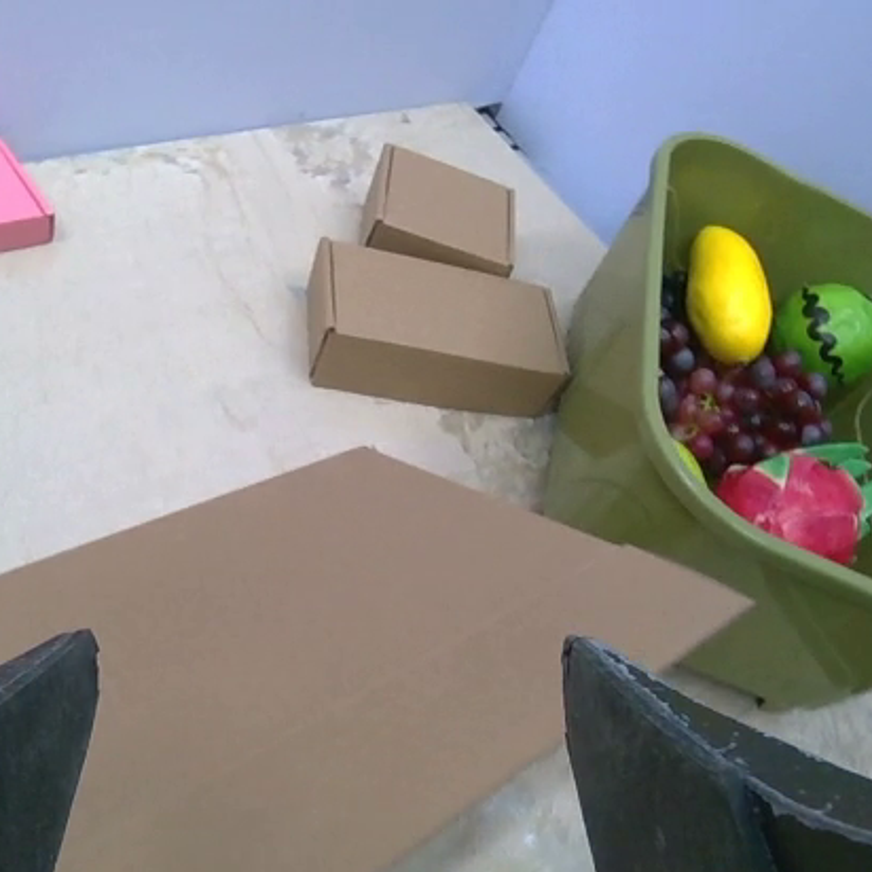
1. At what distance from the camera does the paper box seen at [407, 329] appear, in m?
about 0.56 m
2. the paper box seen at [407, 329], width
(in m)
about 0.10 m
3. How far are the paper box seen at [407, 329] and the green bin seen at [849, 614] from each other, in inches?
about 13 in
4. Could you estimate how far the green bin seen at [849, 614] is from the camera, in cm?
about 43 cm
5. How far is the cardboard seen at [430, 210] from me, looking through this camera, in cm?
about 63 cm
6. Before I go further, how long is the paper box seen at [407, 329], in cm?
about 19 cm
